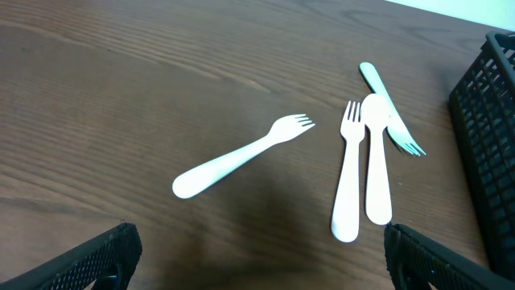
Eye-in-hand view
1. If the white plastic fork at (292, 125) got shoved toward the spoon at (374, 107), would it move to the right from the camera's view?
yes
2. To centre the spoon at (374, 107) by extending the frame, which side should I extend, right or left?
right
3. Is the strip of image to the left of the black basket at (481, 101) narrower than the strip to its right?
no
